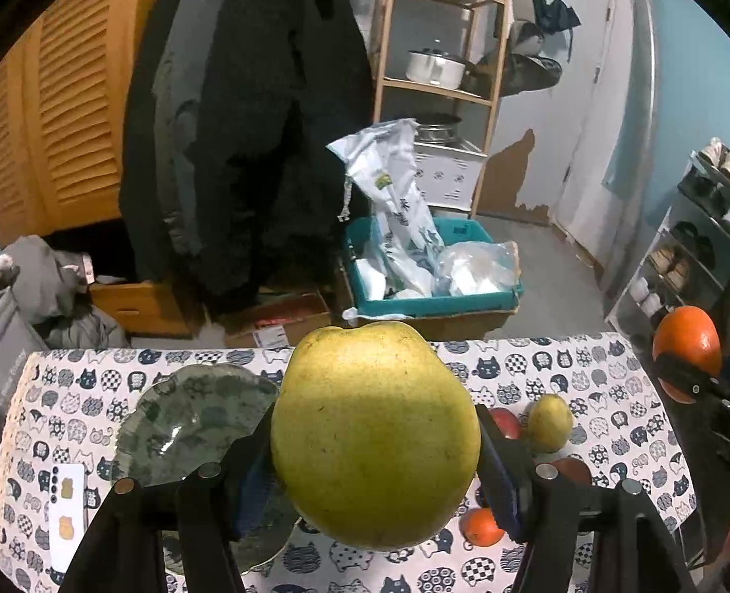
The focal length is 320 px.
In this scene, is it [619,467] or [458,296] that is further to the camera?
[458,296]

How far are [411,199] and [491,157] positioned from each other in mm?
1148

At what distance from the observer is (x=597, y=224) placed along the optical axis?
142.7cm

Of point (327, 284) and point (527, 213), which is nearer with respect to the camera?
point (327, 284)

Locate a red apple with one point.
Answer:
(505, 423)

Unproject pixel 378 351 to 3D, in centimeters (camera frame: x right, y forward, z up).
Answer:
(0.4, 9.0, -1.6)

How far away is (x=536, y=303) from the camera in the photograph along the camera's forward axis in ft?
3.87

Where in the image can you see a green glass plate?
(193, 420)

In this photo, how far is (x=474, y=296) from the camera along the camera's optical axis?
1.891ft

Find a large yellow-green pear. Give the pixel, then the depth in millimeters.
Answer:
(376, 436), 74 millimeters

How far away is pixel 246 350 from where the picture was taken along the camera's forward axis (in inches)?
16.00

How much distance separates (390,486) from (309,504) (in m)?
0.02

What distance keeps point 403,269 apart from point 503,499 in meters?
0.56

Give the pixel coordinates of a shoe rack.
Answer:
[703,245]

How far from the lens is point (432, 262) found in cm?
61.9

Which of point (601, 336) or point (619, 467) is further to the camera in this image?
point (601, 336)

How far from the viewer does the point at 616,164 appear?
1.21 metres

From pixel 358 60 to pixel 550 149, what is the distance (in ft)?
4.57

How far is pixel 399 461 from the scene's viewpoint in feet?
0.23

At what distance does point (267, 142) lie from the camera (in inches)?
18.15

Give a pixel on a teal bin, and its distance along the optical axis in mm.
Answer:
(430, 297), 559 mm

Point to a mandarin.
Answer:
[481, 526]

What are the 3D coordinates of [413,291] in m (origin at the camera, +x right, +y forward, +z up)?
(0.095, 0.613, 0.011)
